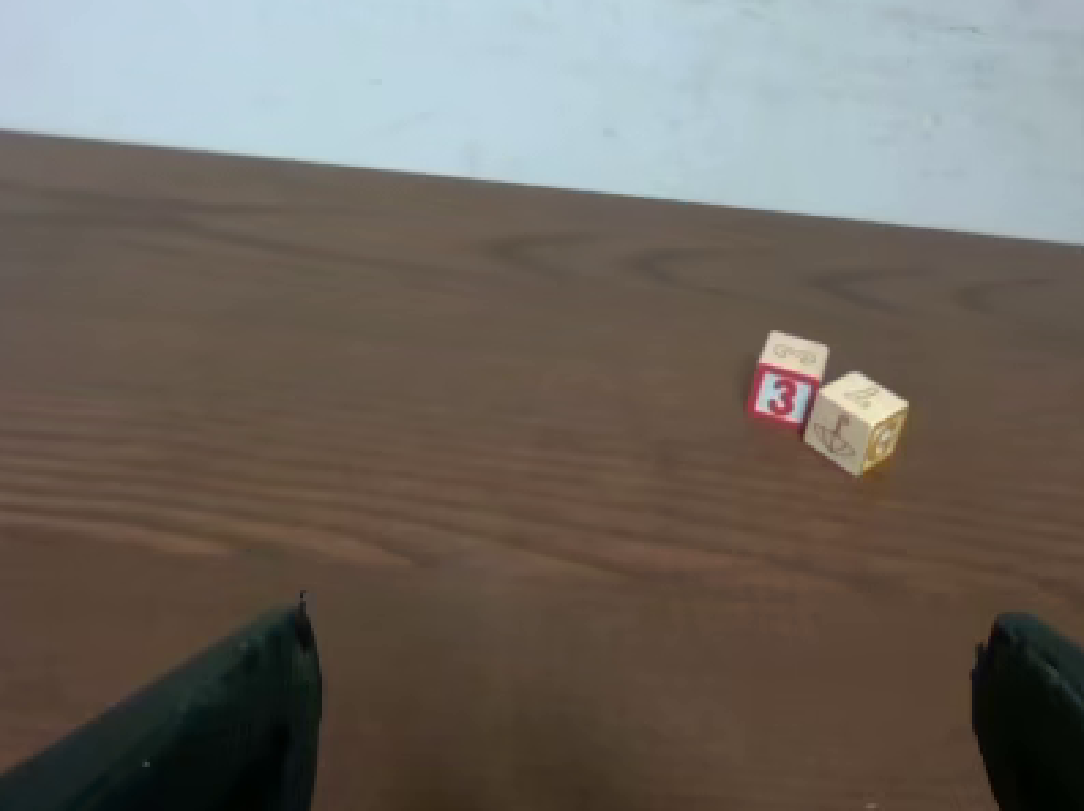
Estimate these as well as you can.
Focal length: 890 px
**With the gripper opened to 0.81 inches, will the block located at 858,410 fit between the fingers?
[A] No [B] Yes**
A

